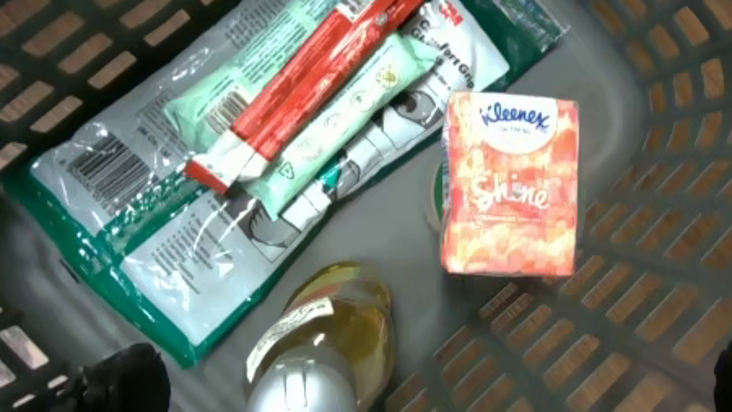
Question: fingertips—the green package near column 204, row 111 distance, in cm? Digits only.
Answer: 22.6

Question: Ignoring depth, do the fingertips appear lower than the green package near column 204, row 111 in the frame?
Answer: yes

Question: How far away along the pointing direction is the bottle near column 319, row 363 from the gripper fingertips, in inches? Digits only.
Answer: 1.8

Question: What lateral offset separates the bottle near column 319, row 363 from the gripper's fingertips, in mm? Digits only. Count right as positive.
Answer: -35

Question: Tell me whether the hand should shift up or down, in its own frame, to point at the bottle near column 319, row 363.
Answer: down

